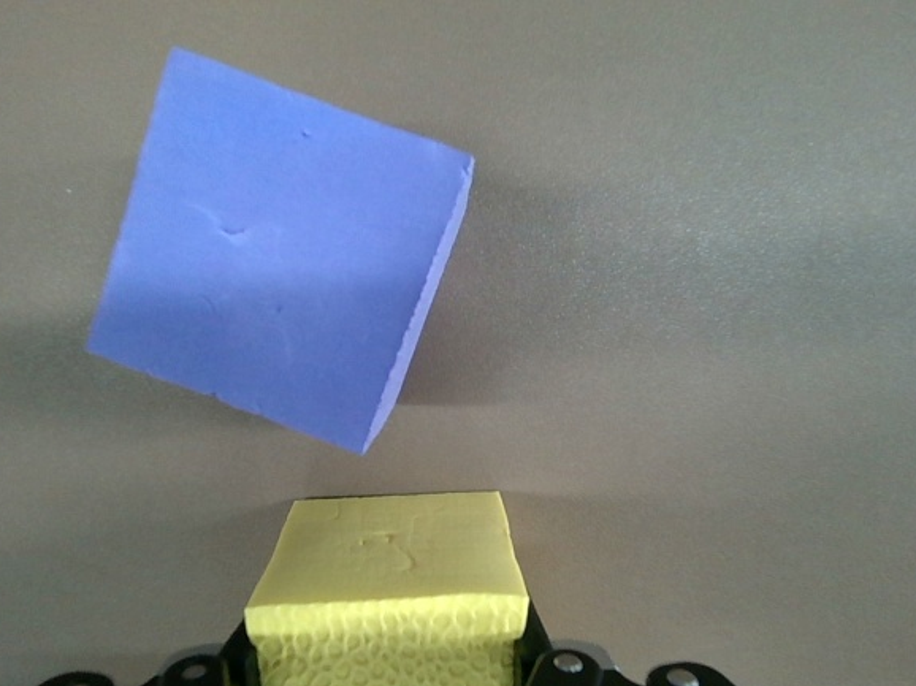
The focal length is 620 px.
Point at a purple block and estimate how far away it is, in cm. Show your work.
Pixel: (290, 230)
Opposite edges: (220, 398), (327, 105)
Size in pixels = sqrt((327 - 220)^2 + (398 - 105)^2) = 312 px
Actual size: about 5.8 cm
Distance = focal length * actual size / size in pixels = 620 * 5.8 / 312 = 11.5 cm
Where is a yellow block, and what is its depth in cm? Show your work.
Pixel: (389, 605)
Opposite edges: (248, 626), (523, 626)
Size in pixels = 523 - 248 = 275 px
Actual size: about 5.6 cm
Distance = focal length * actual size / size in pixels = 620 * 5.6 / 275 = 12.6 cm
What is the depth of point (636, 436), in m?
0.18
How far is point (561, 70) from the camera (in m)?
0.17
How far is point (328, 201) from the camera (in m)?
0.11
